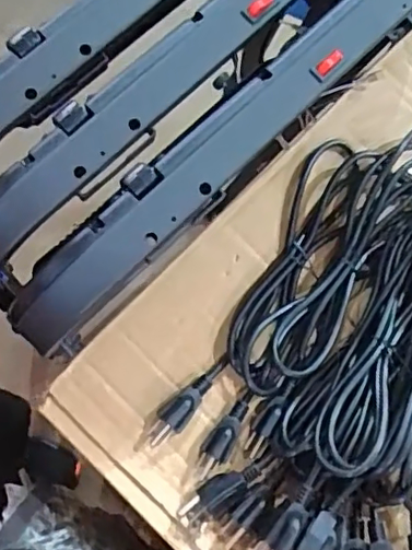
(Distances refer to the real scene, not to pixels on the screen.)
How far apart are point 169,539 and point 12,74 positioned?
365 millimetres

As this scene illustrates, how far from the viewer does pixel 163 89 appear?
1.432 ft

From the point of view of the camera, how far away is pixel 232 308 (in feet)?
1.811

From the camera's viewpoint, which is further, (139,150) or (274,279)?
(274,279)

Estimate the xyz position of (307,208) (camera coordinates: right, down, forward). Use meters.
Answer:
(0.092, -0.061, 0.572)

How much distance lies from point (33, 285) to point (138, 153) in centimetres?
12.0

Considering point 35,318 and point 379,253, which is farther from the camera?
point 379,253

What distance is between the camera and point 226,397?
0.537 metres

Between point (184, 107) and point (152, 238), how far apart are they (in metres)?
0.104

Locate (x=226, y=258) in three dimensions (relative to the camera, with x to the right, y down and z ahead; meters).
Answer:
(0.018, -0.015, 0.554)

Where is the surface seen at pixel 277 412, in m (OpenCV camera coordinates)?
(0.058, 0.112, 0.524)

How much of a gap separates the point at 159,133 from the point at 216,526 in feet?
1.013

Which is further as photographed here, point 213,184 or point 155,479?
point 155,479

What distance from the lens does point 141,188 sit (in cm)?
42.1

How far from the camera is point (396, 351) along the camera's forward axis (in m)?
0.505

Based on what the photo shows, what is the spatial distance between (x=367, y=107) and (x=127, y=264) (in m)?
0.300

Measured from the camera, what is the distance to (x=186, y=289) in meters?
0.550

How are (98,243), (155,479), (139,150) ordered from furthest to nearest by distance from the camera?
(155,479) > (139,150) > (98,243)

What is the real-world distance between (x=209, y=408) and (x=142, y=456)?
0.067m

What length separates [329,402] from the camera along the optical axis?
504 mm

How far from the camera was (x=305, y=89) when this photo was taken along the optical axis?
44.4 centimetres

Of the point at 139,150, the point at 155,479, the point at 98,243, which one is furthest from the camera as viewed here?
the point at 155,479

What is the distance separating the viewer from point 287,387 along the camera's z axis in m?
0.534
